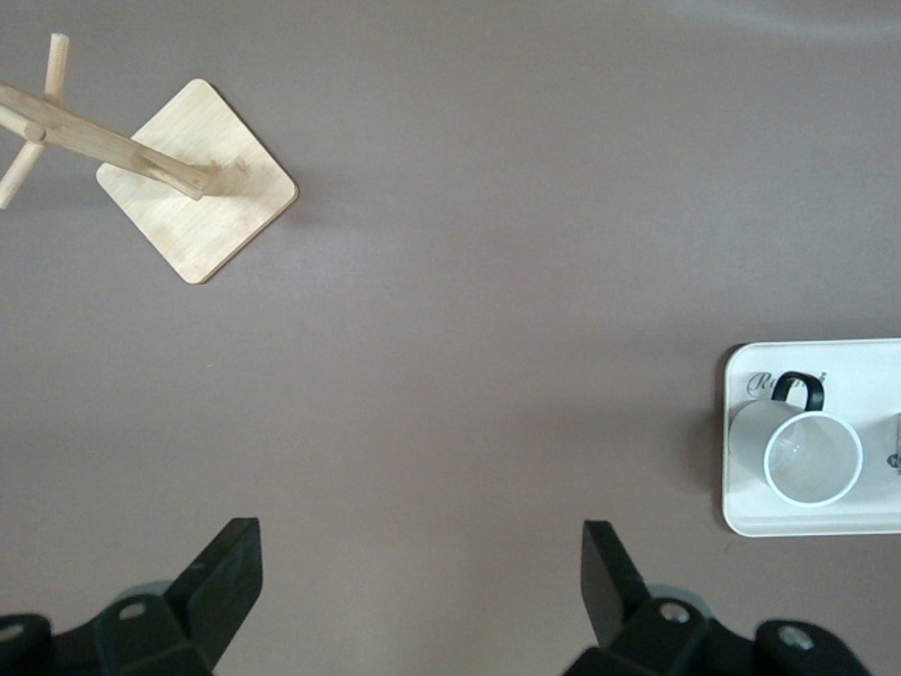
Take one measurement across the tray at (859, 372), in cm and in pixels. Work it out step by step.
Real size ≈ 21.8 cm
Opposite edges: (811, 342), (811, 534)
Apparent size = 534 - 342 = 192 px
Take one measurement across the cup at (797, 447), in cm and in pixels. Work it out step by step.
Real size ≈ 9.4 cm
Opposite edges: (761, 479), (835, 415)
Apparent size = sqrt((835 - 761)^2 + (479 - 415)^2) = 98 px
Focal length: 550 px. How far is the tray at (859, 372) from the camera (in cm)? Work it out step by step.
Distance = focal length * real size / apparent size = 550 * 21.8 / 192 = 62.4 cm
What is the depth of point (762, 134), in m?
0.58
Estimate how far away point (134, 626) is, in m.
0.10
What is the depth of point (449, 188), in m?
0.59
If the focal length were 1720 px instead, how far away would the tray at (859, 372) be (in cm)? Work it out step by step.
Distance = focal length * real size / apparent size = 1720 * 21.8 / 192 = 195.3 cm
